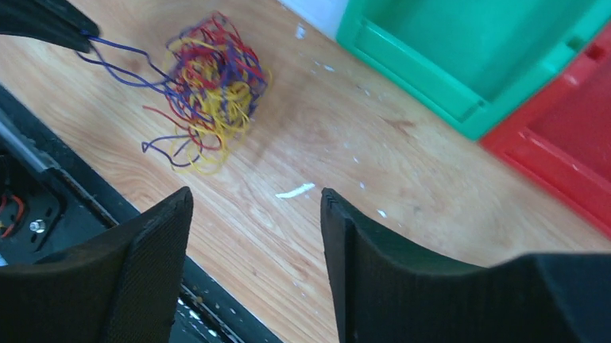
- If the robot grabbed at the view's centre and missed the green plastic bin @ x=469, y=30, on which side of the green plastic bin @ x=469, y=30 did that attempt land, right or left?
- left
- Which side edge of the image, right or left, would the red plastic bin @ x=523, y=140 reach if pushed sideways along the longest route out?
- left
